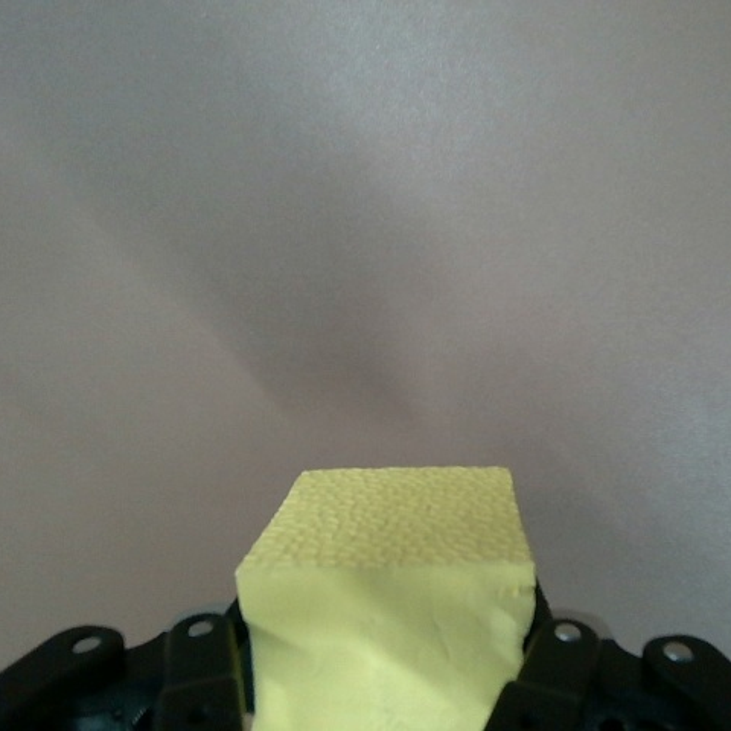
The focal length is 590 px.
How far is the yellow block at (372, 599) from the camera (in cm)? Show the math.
True span ≈ 5.9 cm
Edges: (239, 599), (533, 599)
Span in pixels = 533 - 239 = 294 px
Distance from the camera = focal length * true span / span in pixels = 590 * 5.9 / 294 = 11.8 cm
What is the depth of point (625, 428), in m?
0.28
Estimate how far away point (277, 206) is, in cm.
27.6
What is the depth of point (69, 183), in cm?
28.7
